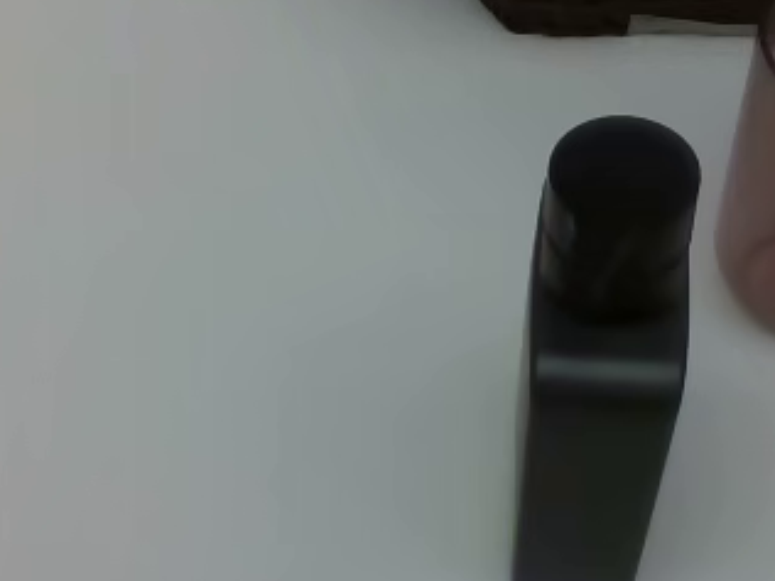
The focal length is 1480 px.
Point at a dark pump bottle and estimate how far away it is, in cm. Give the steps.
Pixel: (607, 288)
Opposite edges: (526, 349), (685, 362)
Size in pixels = sqrt((685 - 526)^2 + (362 - 349)^2) = 160 px
Actual size ≈ 3.4 cm
Distance from the camera = focal length * actual size / size in pixels = 1480 * 3.4 / 160 = 31.4 cm
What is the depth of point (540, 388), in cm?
31.7
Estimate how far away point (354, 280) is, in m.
0.447
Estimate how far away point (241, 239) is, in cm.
45.6
